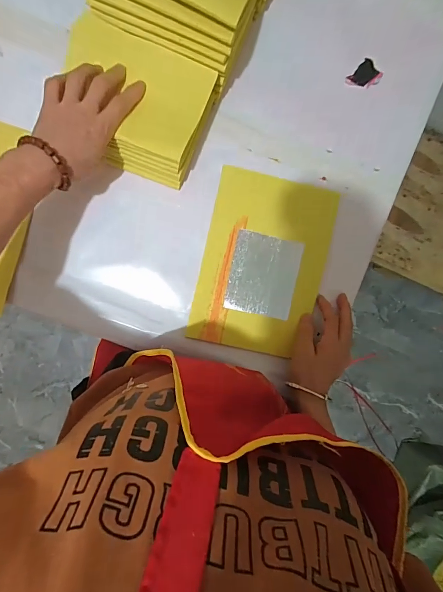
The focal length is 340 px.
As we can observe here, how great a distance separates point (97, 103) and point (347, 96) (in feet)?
1.04

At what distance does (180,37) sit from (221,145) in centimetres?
12.1

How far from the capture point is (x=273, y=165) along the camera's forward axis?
1.475ft

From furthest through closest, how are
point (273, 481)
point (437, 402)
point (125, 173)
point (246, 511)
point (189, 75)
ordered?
1. point (437, 402)
2. point (125, 173)
3. point (189, 75)
4. point (273, 481)
5. point (246, 511)

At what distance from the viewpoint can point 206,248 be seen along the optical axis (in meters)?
0.44

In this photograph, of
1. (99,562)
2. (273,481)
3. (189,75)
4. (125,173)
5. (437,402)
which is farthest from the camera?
(437,402)

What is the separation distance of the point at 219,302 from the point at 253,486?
0.26m

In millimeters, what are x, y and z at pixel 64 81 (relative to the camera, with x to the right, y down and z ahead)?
(-163, -222, 354)

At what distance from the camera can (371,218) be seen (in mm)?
461

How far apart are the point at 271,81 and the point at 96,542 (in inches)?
19.98

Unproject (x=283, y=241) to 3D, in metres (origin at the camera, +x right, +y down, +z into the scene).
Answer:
(0.082, -0.072, 0.449)

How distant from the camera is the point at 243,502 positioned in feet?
0.62

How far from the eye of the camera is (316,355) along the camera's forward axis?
1.377ft

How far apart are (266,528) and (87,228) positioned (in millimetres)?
383

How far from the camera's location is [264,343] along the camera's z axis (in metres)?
0.45

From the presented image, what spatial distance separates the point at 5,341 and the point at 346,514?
1416 millimetres

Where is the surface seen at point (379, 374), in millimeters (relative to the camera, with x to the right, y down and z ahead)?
(659, 327, 1426)

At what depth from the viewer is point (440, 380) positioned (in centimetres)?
154.0

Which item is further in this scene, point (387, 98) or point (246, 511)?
point (387, 98)

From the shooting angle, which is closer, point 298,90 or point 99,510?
point 99,510

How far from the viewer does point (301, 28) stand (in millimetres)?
450

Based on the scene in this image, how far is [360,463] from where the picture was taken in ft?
0.81

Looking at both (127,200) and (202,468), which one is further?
(127,200)
